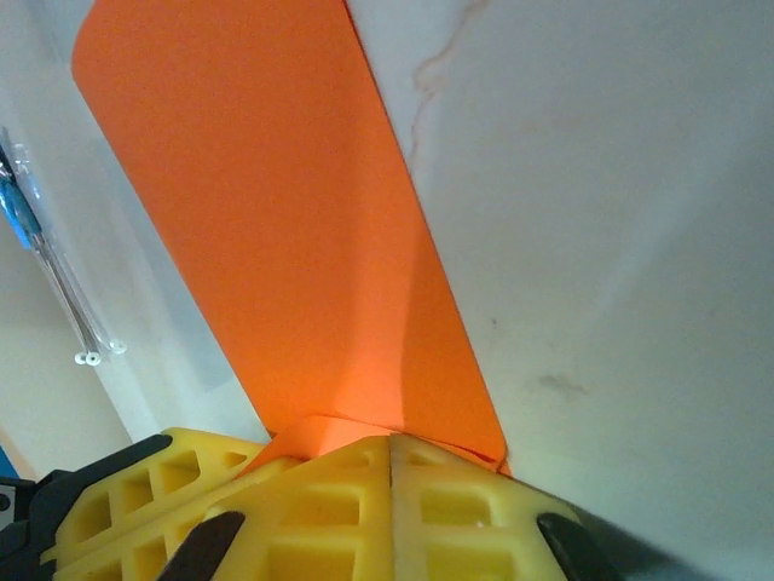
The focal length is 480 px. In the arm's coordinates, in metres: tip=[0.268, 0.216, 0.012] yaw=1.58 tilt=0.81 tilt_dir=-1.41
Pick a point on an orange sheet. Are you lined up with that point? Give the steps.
Orange sheet: pixel (240, 115)
Spot straight below the gripper: (399, 454)
Gap right in the image ≈ -0.039 m
Gap up in the image ≈ 0.059 m
Image right, in the arm's axes = (cos(yaw), sin(yaw)) = (cos(1.58), sin(1.58)) = (-0.009, 1.000)
Image up, in the arm's axes = (-sin(yaw), cos(yaw)) = (-1.000, -0.009)
Move = gap right × image right + gap up × image up = -0.039 × (-0.009, 1.000) + 0.059 × (-1.000, -0.009) = (-0.059, -0.040) m
Goal = tip + move = (0.268, 0.216) + (-0.059, -0.040) = (0.209, 0.176) m
Length of the move = √((-0.059)² + (-0.040)²) = 0.071 m
Lined up (within 0.02 m)? 0.071 ≥ 0.02, so no
